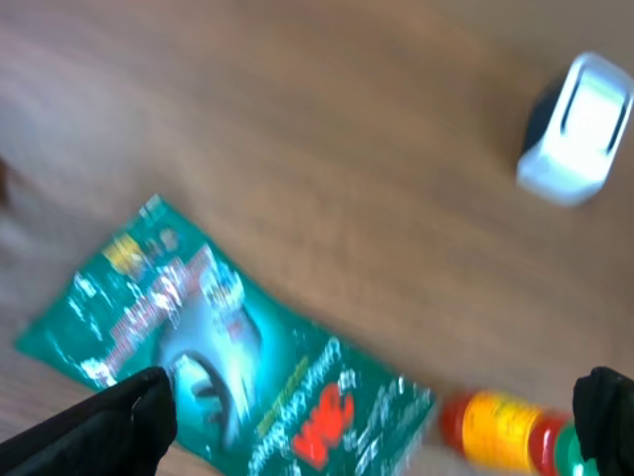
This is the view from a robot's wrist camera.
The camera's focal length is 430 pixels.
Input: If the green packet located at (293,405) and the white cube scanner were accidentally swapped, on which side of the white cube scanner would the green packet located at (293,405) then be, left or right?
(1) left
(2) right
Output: 2
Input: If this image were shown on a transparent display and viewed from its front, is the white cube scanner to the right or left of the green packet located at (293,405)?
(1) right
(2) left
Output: 1
